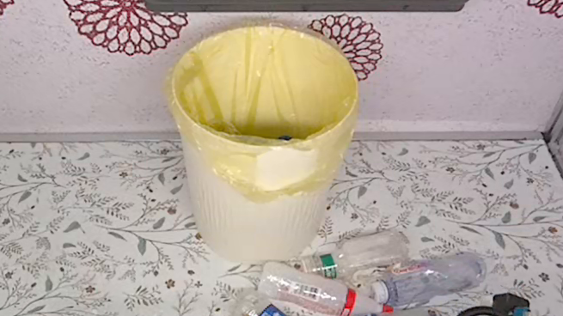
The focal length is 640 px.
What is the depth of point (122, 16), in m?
1.079
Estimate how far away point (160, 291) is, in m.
1.021
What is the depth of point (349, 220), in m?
1.115
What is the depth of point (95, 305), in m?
1.005
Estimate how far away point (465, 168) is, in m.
1.193
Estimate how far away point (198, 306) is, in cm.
100.9
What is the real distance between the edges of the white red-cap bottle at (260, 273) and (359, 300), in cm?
15.3
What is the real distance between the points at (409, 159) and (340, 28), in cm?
28.2
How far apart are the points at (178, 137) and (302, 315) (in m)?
0.335
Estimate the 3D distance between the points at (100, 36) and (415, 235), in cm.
64.5
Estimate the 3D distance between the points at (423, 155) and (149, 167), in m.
0.517
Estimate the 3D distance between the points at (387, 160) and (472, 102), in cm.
21.1
